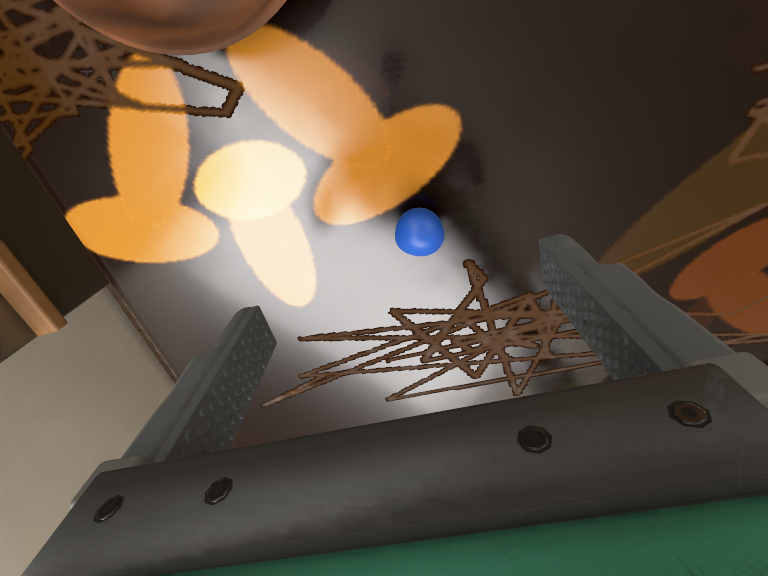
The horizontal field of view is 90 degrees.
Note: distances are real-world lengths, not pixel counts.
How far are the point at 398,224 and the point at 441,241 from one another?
0.078 ft

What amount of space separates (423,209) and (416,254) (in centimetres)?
2.3

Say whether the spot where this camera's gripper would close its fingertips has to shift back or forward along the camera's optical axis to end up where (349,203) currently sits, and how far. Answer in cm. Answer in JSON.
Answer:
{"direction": "forward", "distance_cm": 5.7}

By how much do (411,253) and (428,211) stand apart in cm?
2.3

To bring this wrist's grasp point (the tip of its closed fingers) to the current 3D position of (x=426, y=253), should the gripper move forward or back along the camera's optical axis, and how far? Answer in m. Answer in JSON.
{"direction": "forward", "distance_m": 0.046}

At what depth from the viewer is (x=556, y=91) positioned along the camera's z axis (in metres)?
0.181

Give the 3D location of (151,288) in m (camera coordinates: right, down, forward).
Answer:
(-0.145, 0.000, 0.238)

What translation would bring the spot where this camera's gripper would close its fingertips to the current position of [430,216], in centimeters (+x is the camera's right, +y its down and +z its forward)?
(1.8, -3.9, 4.1)

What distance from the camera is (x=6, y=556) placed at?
0.739 m

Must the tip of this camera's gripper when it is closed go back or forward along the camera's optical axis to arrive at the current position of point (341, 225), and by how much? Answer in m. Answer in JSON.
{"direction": "forward", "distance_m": 0.063}

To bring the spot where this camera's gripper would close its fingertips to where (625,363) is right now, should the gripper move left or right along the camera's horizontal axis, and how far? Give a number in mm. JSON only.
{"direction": "right", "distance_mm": 52}

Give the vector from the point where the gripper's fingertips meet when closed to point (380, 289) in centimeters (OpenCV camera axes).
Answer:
(-0.8, -0.2, 8.2)

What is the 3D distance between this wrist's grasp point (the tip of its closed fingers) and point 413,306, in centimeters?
8.9

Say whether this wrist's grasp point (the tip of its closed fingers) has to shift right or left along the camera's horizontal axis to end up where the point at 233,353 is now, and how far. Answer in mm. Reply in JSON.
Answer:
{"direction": "left", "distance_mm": 56}

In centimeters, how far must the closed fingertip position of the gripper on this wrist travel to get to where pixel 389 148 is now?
8.5

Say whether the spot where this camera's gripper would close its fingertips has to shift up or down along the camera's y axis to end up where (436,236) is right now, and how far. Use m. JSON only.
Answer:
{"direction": "up", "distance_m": 0.029}

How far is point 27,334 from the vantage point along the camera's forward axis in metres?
0.401

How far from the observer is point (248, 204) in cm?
21.1

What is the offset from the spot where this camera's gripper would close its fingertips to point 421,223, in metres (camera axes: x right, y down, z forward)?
(0.013, -0.035, 0.039)

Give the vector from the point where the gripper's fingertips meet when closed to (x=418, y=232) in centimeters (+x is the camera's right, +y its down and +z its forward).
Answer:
(1.2, -3.0, 3.9)
